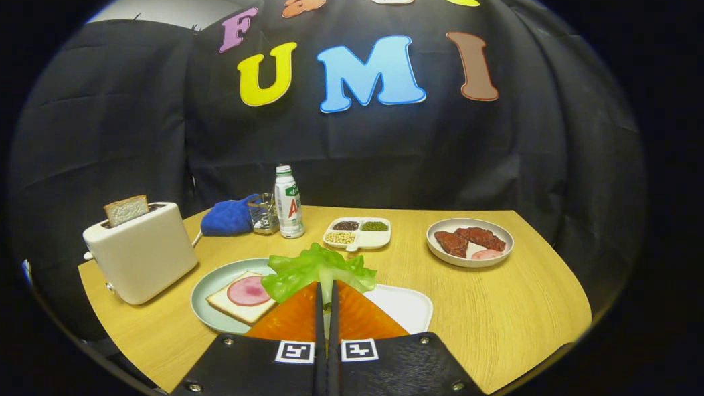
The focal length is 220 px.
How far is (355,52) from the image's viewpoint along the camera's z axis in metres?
0.59

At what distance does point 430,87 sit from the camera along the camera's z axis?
0.57 m

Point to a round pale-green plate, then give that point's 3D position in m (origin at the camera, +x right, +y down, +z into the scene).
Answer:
(209, 286), at (-0.250, 0.185, 0.300)

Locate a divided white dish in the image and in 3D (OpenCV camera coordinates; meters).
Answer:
[358,233], at (0.017, 0.100, 0.541)

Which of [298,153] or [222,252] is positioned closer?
[222,252]

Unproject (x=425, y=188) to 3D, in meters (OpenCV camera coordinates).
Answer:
(0.240, -0.036, 0.689)

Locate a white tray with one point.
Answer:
(409, 306)

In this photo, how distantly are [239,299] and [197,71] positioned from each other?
52.75 inches

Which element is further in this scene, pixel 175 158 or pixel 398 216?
pixel 175 158

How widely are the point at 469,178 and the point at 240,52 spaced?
1165 mm

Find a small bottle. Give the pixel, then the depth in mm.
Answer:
[288,202], 517 mm

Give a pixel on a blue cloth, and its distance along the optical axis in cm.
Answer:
(229, 217), 55.9 cm

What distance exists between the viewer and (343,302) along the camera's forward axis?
0.12m

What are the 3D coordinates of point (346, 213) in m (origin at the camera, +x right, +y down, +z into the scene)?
(-0.018, 0.057, 0.723)

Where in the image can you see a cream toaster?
(140, 260)

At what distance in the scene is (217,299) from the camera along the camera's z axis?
0.26 meters

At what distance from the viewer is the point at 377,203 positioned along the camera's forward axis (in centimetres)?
74.4

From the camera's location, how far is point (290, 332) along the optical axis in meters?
0.08

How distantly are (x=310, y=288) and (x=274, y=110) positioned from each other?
2.699ft

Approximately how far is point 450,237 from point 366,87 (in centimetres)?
56.0

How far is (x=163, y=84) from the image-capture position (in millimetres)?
704

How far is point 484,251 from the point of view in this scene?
1.288ft

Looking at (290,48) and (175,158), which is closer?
(290,48)
